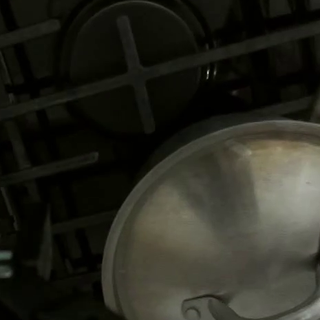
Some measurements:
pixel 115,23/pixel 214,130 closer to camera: Pixel 214,130.
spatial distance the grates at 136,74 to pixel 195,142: 10.5 cm.
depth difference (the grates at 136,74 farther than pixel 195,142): 8.2 cm.
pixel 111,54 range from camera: 40.4 cm.
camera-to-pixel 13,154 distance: 41.4 cm.
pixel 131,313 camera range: 32.5 cm.
